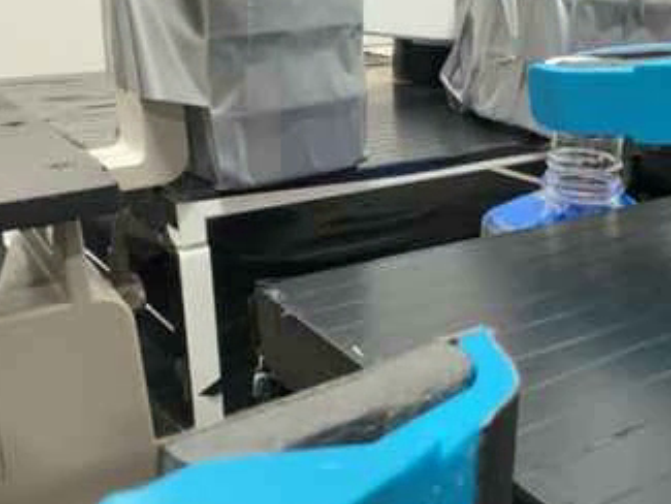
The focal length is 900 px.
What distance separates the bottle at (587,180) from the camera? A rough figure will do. 411 mm
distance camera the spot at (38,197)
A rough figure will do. 338 mm
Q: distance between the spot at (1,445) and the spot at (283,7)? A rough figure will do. 227 mm
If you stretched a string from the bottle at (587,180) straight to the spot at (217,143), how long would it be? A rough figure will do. 171 mm
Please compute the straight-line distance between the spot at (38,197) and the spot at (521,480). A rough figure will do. 216 mm
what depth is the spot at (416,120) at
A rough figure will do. 583 mm
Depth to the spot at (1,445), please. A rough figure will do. 391 mm
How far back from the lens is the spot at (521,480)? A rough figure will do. 198 mm
